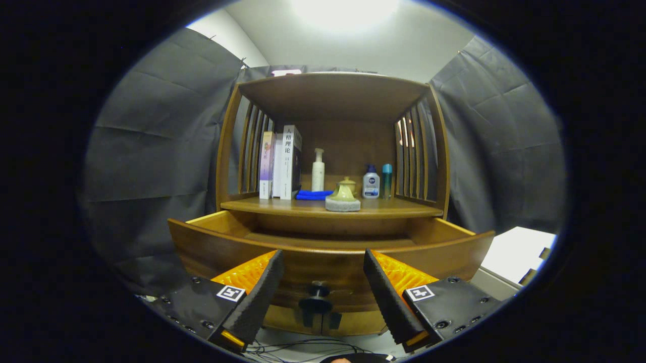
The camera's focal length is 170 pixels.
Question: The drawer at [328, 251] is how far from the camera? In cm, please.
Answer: ~16.4 centimetres

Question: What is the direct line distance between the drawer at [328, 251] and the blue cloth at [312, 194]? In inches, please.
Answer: ~14.1 inches

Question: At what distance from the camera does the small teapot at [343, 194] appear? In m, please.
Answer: ~0.344 metres

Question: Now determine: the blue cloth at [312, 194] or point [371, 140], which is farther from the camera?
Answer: Point [371, 140]

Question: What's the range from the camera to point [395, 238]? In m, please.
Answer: ~0.439 metres

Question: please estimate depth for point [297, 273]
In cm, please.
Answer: ~16.7 centimetres

